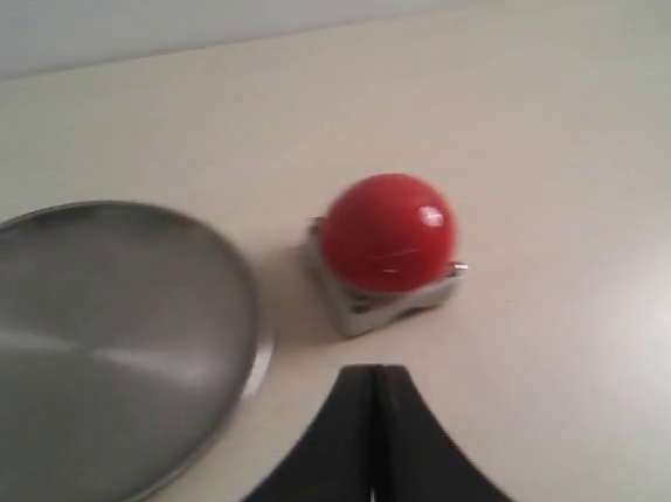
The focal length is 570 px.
Operator: the red button less than 40 cm from the end effector fingertips
Return a boolean.
Robot: True
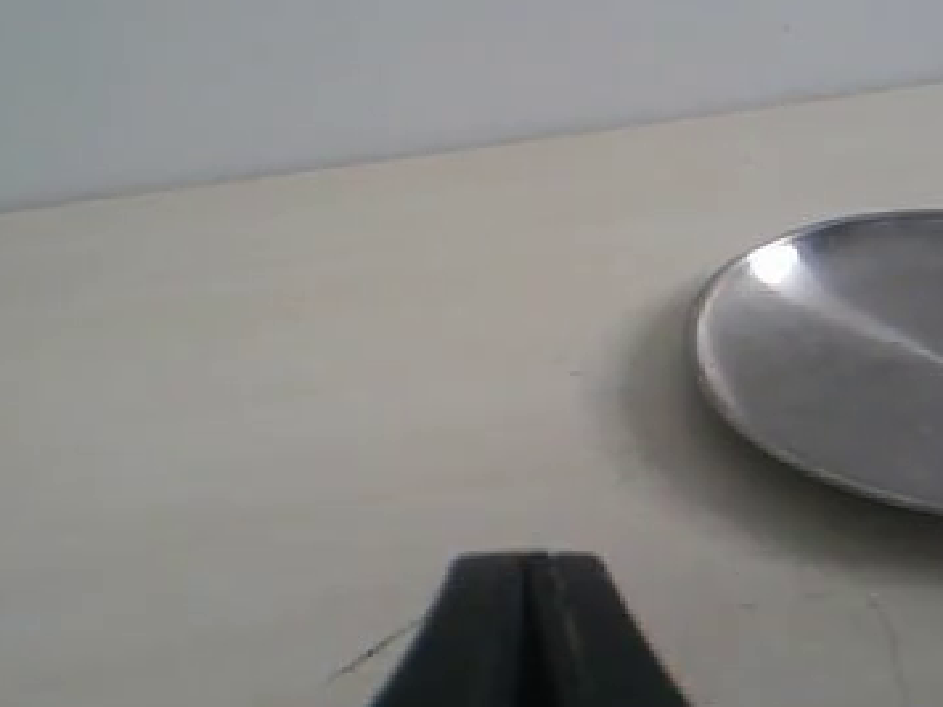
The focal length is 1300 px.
Operator: the plate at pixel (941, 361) less than 80 cm from the end effector fingertips
Return a boolean.
Robot: True
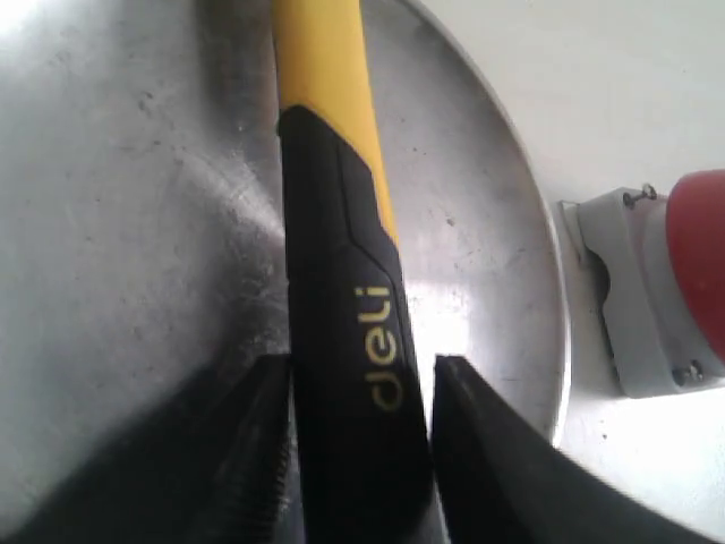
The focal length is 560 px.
Operator: the red button less than 8 cm from the end effector fingertips
Return a boolean.
Robot: False
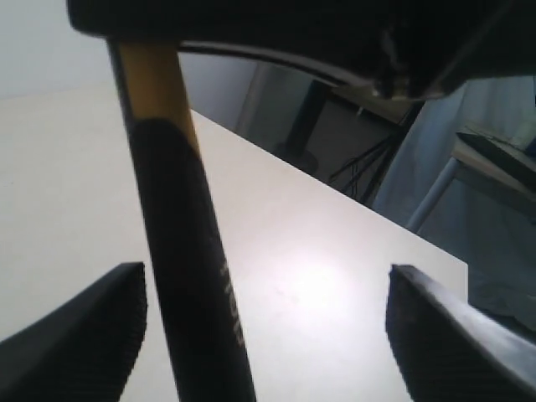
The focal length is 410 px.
Operator: the yellow-and-black handle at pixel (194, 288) less than 2 cm from the end effector fingertips
Return a boolean.
Robot: False
